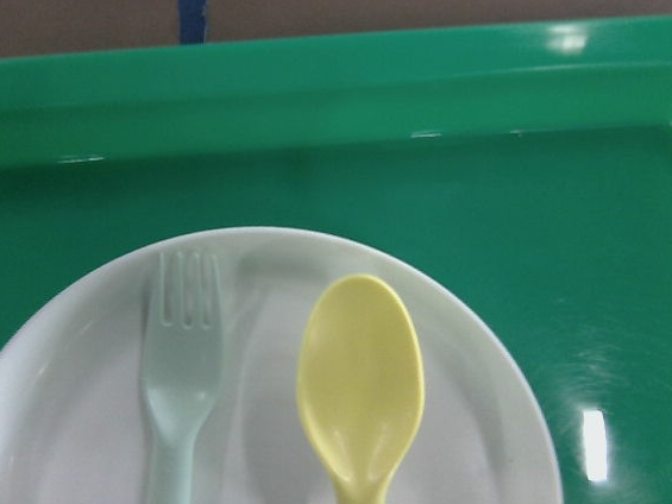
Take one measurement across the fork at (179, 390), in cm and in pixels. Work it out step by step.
True span ≈ 2.4 cm
Edge pixels: (140, 388), (217, 393)
Apparent span = sqrt((217 - 140)^2 + (393 - 388)^2) = 77 px
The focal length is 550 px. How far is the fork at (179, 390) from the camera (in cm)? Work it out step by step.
Distance = focal length * true span / apparent span = 550 * 2.4 / 77 = 17.1 cm
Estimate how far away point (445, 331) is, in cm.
17.6
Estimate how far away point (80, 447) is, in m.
0.175
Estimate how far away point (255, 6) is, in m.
0.185
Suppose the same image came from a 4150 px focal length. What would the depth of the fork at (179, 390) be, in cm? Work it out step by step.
Distance = focal length * true span / apparent span = 4150 * 2.4 / 77 = 129.4 cm
